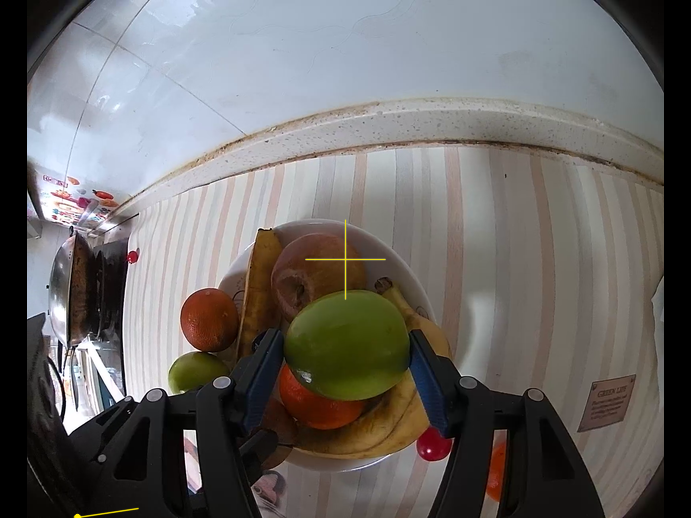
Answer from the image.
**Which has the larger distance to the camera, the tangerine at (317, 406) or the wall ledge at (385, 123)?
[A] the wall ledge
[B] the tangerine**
A

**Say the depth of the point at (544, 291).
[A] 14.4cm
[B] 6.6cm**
A

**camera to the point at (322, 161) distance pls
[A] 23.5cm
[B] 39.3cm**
A

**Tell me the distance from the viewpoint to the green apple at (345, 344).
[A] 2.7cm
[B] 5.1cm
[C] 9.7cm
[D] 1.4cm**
C

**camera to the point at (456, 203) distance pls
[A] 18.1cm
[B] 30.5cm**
A

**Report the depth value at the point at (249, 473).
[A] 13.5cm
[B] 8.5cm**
B

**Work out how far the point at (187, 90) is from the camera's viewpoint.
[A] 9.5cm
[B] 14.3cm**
B

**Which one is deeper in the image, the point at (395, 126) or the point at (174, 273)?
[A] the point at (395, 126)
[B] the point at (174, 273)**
B

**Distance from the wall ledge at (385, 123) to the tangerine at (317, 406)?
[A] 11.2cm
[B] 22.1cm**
B

